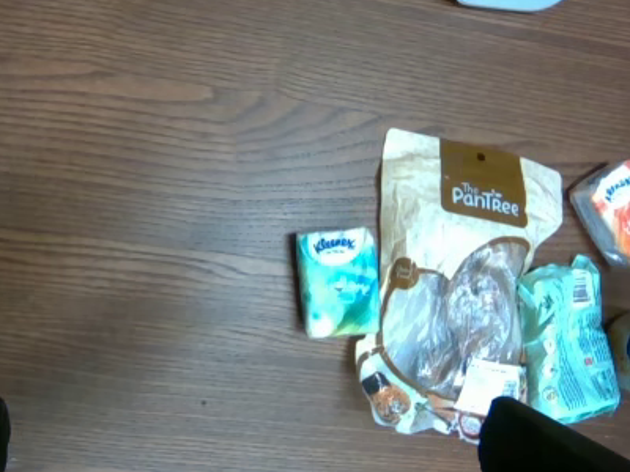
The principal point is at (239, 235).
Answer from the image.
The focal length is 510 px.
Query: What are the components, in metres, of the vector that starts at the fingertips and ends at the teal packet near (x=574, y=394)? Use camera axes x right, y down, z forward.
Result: (0.256, 0.087, 0.290)
